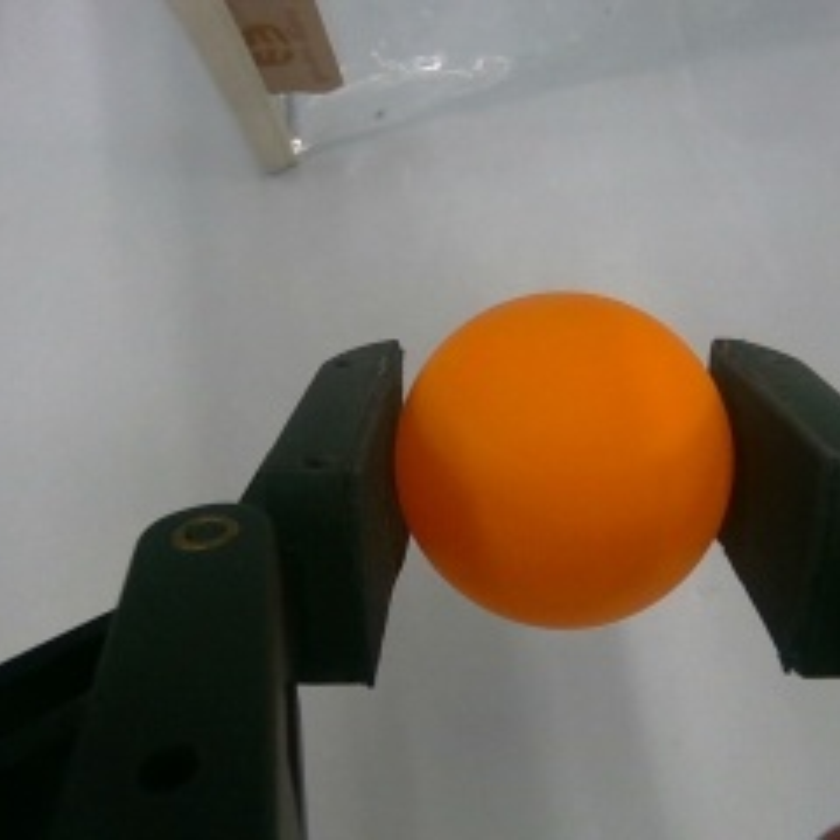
Q: gripper aperture needed for the orange ball @ (561,435)? Tell me briefly.
A: Close to 41 mm.
Q: Length of the straight line joining the small brown label @ (285,50) and the orange ball @ (561,435)? Tell me briefly.
A: 122 mm or so.
